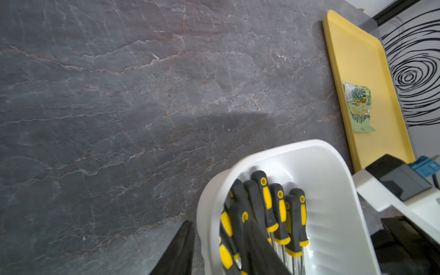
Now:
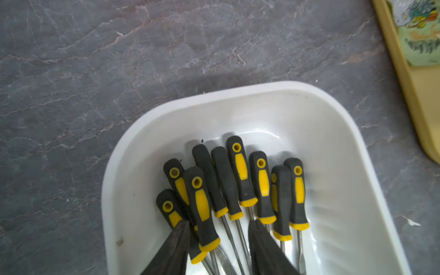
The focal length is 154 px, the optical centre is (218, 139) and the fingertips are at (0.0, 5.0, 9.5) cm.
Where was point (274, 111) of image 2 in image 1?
[290, 156]
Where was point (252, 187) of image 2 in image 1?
[273, 214]
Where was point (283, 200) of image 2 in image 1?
[295, 223]
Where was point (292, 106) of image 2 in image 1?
[309, 154]
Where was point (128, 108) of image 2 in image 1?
[161, 135]
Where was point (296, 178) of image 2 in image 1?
[301, 205]
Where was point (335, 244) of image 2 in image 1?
[327, 252]
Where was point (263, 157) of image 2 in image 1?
[281, 189]
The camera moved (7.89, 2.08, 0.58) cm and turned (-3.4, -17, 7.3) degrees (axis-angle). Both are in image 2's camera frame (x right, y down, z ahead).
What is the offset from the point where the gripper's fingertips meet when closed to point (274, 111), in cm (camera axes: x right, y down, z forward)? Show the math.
Match in image 1: (290, 156)
Lens distortion: small
Corrected for the turn = (290, 156) rotated by (3.4, 17, -7.3) degrees = (358, 135)
Shift in x = 358 - 274 = 84 px
Pixels from centre = 358 - 218 = 140 px
Depth = (focal length · move right - pixels from centre · move ahead) / shift = (154 · 7.89 - 140 · 0.58) / 84 = (1215.06 - 81.2) / 84 = 1133.86 / 84 = 13.5 cm
Right of the camera ≈ 5.0 cm
Down from the camera ≈ -2.3 cm
Offset = (right, down, depth) - fingertips = (5.0, -2.3, 13.5) - (0.0, 5.0, 9.5) = (5.0, -7.3, 4.0) cm
Between the fingers? no
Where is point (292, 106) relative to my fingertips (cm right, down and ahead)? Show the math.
Match in image 1: (309, 154)
Lens distortion: small
Corrected for the turn = (309, 154) rotated by (3.4, 17, -7.3) degrees = (387, 129)
Shift in x = 387 - 292 = 95 px
Pixels from centre = 387 - 218 = 169 px
Depth = (focal length · move right - pixels from centre · move ahead) / shift = (154 · 7.89 - 169 · 0.58) / 95 = (1215.06 - 98.02) / 95 = 1117.04 / 95 = 11.8 cm
Right of the camera ≈ 5.7 cm
Down from the camera ≈ -2.3 cm
Offset = (right, down, depth) - fingertips = (5.7, -2.3, 11.8) - (0.0, 5.0, 9.5) = (5.7, -7.3, 2.3) cm
Between the fingers? no
